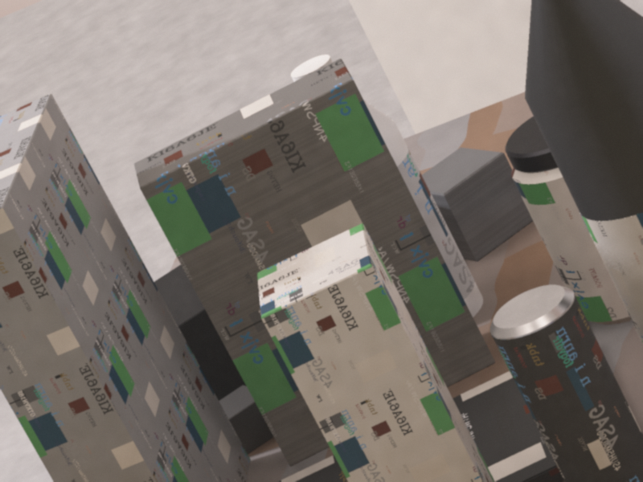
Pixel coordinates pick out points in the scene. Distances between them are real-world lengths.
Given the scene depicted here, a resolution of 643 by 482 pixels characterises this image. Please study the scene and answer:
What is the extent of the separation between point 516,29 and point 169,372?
58.30 inches

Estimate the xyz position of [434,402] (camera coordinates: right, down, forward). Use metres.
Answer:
(0.064, 0.092, 1.630)

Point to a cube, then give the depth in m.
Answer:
[477, 200], 2.107 m

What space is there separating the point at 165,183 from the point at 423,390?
0.314m

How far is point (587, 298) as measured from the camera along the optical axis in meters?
1.899

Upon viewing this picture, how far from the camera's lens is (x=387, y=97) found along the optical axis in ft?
16.254

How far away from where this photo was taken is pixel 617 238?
1650 millimetres

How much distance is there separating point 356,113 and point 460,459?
0.315m

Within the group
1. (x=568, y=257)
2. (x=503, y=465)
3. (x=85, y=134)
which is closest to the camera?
(x=503, y=465)

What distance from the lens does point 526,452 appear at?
5.811ft

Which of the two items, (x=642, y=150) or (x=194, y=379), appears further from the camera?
(x=194, y=379)

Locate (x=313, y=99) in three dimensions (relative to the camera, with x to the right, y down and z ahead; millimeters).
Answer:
(-5, -92, 1865)

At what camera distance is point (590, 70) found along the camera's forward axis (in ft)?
5.278

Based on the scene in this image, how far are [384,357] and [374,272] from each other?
5.2 centimetres

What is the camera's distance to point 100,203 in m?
1.889

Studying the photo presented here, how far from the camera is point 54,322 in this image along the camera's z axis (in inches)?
68.22

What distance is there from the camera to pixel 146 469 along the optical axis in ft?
5.802

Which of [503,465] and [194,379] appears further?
[194,379]
